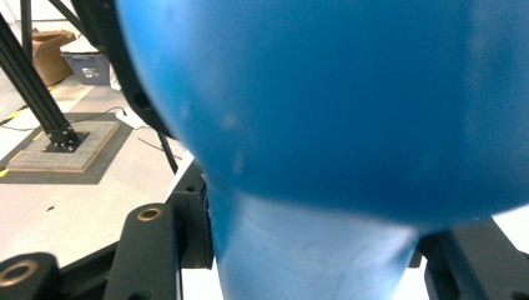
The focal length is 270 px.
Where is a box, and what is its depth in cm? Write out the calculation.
Pixel: (50, 65)
Edge pixels: (54, 31), (54, 84)
Size in pixels = 84 - 31 = 53 px
Actual size ≈ 40.4 cm
Depth = focal length × actual size / size in pixels = 270 × 40.4 / 53 = 205.8 cm
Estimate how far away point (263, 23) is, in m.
0.04
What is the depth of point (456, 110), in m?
0.04
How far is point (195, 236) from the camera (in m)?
0.08
